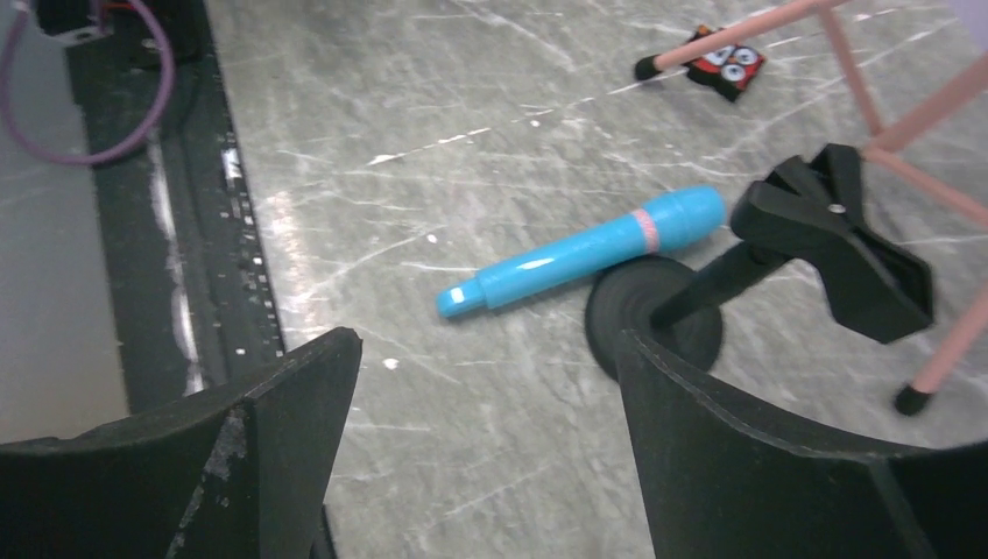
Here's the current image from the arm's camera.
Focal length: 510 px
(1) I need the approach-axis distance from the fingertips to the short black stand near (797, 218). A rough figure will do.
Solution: about 2 inches
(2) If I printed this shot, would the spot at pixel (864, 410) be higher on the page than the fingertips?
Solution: no
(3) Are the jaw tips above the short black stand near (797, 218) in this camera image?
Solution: no
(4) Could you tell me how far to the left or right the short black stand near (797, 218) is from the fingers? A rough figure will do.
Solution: 5 inches to the right
